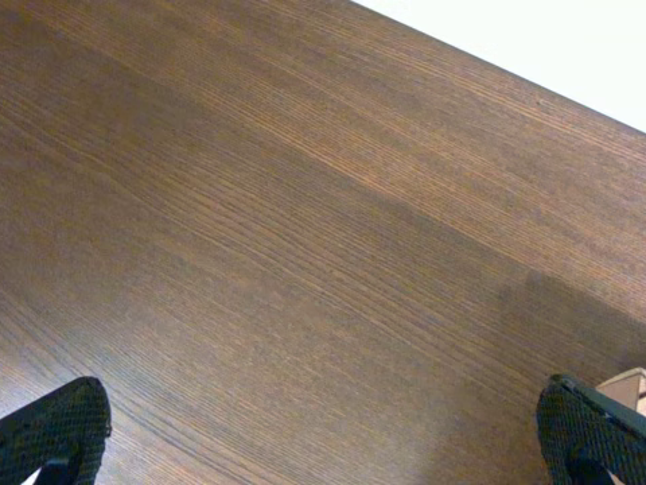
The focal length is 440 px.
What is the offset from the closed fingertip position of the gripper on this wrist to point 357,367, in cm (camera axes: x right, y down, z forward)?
(2.9, 6.9, 26.6)

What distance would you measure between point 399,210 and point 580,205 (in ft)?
0.506

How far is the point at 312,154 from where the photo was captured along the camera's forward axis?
0.388 meters

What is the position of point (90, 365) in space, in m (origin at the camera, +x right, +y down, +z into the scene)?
(-0.200, 0.106, 0.375)

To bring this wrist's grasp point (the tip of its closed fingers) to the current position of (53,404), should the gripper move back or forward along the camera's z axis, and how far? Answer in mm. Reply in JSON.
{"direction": "back", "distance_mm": 17}

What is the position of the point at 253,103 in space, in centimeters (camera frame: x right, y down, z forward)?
(-6.3, -12.7, 39.8)

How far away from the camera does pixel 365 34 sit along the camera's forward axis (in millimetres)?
400

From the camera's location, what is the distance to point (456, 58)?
0.392m

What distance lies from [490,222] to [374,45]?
0.191 metres

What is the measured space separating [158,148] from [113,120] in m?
0.052

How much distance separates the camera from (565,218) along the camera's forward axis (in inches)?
14.46

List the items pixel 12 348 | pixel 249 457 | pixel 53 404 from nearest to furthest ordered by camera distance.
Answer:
pixel 53 404 → pixel 249 457 → pixel 12 348

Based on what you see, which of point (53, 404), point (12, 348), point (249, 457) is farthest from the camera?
point (12, 348)

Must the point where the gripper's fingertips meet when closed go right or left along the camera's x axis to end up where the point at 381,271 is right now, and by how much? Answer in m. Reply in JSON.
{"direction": "right", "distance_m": 0.050}

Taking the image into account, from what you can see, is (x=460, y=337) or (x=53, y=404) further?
(x=460, y=337)

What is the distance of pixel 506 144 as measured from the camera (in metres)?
0.379

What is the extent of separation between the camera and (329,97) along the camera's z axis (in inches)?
15.51

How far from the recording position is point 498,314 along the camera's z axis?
360 millimetres

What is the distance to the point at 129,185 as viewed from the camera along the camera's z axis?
395mm

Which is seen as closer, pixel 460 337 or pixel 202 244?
pixel 460 337

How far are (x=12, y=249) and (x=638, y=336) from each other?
1.786ft

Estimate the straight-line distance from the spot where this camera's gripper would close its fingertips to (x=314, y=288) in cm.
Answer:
27.7

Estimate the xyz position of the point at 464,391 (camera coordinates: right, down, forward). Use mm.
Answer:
(116, 121, 353)

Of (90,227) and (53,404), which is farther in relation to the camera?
(90,227)

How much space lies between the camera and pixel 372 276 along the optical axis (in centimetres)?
37.0

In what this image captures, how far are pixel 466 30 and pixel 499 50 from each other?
35 millimetres

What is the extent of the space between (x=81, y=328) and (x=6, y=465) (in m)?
0.356
